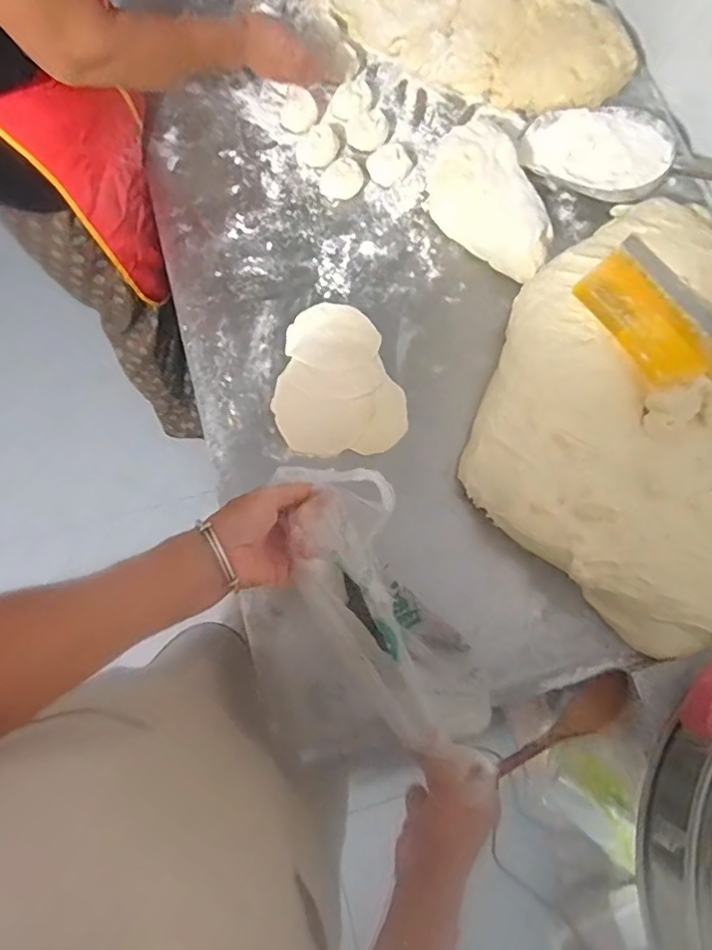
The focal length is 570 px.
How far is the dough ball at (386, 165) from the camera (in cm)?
81.4
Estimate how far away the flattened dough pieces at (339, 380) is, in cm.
73.4
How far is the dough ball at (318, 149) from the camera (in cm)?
81.6
